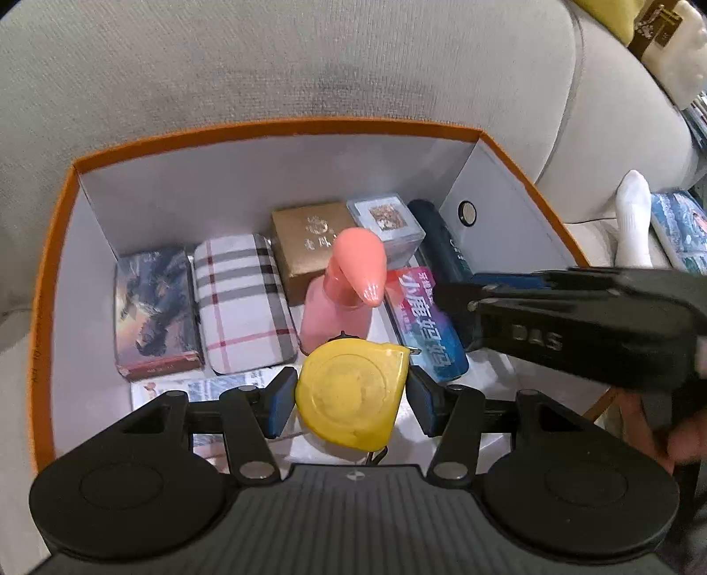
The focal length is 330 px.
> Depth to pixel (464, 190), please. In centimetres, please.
27.4 cm, roughly.
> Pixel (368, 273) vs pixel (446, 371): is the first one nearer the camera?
yes
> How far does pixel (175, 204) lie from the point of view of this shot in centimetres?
The camera is 18.7 cm from pixel (175, 204).
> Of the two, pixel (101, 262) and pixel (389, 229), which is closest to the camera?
Pixel (101, 262), by the look of it.
